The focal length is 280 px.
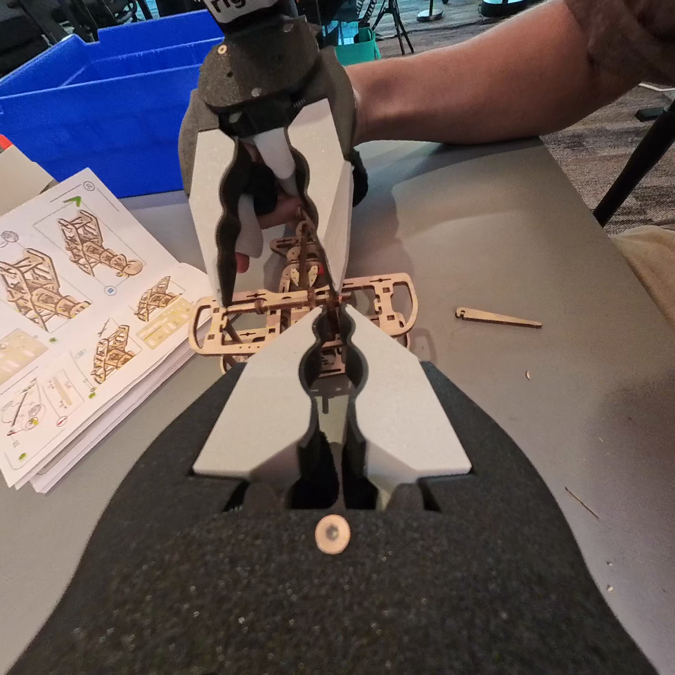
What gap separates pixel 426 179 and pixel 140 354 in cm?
29.6

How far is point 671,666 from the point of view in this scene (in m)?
0.11

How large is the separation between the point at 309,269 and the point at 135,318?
0.14 meters

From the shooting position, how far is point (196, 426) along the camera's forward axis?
7.4 cm

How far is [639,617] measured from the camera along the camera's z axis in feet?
0.37

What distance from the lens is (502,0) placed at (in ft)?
7.74

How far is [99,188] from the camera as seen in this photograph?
217 mm

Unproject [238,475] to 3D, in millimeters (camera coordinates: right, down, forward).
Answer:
(-22, 31, 63)

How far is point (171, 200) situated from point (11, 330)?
7.71 inches

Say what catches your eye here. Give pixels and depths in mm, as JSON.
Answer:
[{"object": "thin dark wooden strut", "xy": [329, 321], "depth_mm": 122}, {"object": "loose wooden wedge", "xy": [496, 317], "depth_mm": 188}, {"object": "instruction booklet", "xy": [73, 310], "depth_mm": 220}, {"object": "blue bin", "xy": [102, 109], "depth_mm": 252}, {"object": "grey table", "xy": [511, 402], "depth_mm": 164}, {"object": "wooden biplane model", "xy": [387, 310], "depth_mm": 149}]

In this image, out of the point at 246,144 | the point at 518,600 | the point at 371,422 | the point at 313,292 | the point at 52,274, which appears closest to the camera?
the point at 518,600

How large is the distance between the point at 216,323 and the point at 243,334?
1.6cm

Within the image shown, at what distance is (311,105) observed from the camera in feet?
0.49

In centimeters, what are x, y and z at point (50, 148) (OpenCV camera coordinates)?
(-28.2, -18.6, 27.8)

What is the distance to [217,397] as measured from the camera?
0.08 meters

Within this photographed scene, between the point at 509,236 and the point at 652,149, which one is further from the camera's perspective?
the point at 652,149

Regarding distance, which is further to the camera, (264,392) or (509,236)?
(509,236)

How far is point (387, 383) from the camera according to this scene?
0.09m
